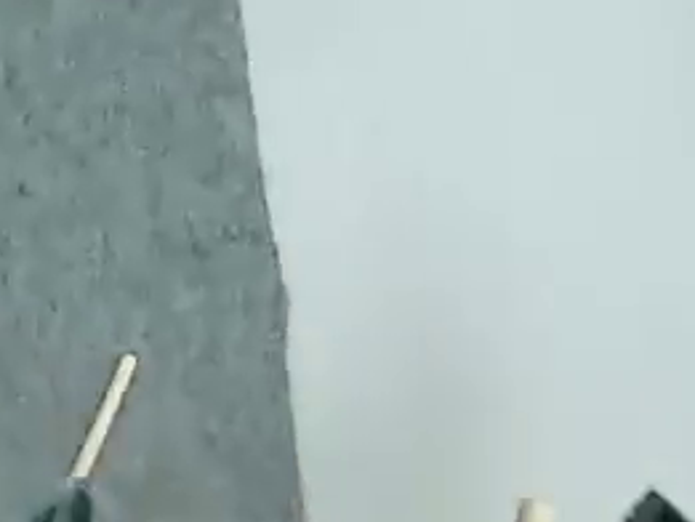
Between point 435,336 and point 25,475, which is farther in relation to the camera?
point 435,336

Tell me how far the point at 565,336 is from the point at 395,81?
0.12 m

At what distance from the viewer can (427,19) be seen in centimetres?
46.4

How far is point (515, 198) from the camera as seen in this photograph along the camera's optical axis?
45.5 centimetres

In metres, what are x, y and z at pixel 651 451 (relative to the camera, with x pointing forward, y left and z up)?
(0.439, -0.105, -0.067)

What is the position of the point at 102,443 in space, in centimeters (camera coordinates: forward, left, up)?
(41.9, 8.7, -6.5)

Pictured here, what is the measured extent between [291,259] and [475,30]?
121 mm

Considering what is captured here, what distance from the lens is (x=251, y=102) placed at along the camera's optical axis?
1.661ft

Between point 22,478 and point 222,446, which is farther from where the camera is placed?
point 222,446

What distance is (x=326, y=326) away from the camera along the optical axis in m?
0.51

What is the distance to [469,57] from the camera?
1.499 ft

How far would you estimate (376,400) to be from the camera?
1.629 ft

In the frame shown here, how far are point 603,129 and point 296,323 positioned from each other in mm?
151

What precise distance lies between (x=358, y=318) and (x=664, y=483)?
0.13 m

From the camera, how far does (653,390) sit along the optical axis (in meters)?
0.44

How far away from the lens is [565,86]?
1.440 feet

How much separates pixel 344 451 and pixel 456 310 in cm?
8.2

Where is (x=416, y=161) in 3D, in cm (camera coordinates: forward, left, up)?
(47.3, -2.6, 3.8)

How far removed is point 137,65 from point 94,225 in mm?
66

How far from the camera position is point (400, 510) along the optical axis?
0.50m

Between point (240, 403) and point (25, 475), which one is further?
point (240, 403)
